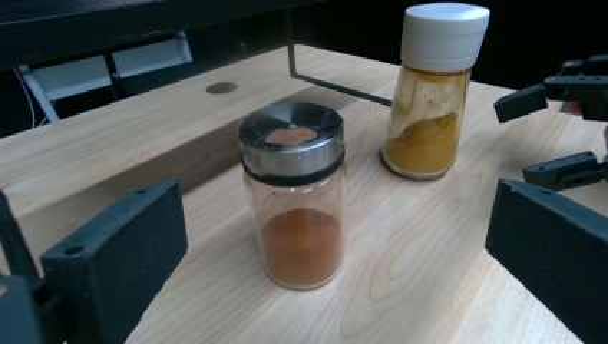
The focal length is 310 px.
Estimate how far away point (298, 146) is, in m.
0.155
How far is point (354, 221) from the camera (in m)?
0.260
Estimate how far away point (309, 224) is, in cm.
17.8
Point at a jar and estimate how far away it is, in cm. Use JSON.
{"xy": [290, 132], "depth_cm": 16.5}
